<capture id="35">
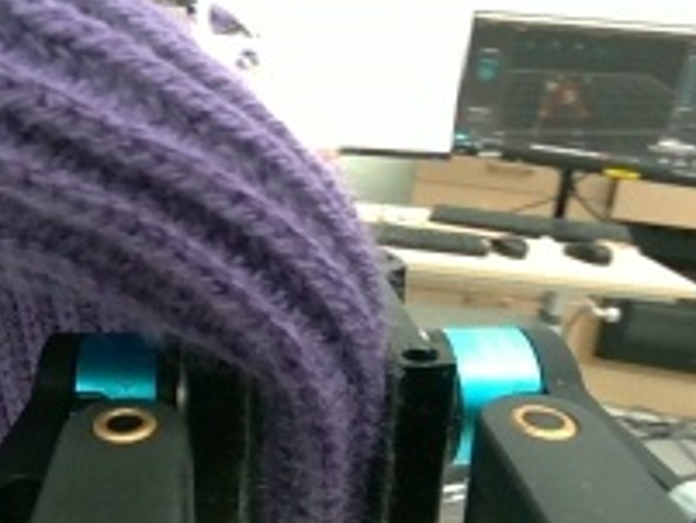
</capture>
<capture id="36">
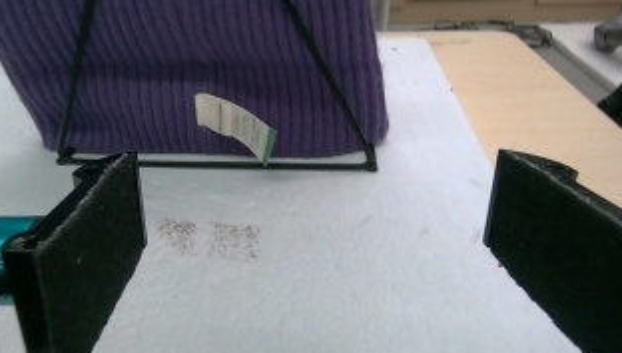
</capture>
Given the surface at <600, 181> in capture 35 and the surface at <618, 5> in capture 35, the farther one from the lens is the surface at <618, 5> in capture 35.
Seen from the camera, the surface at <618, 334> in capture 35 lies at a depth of 259cm.
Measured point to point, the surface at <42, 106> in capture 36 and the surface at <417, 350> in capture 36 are 23cm apart.
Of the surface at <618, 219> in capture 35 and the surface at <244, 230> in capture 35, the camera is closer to the surface at <244, 230> in capture 35.
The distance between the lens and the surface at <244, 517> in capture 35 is 9cm.
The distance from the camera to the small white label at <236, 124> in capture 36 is 23cm.
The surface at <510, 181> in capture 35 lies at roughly 251cm from the camera.
